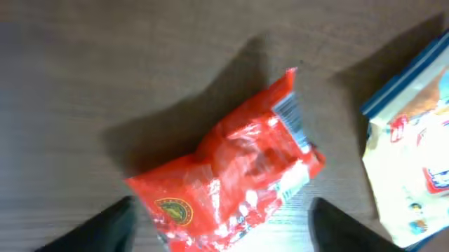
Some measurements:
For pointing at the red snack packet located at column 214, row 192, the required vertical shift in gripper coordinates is down.
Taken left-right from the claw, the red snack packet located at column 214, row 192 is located 0.6 cm left.
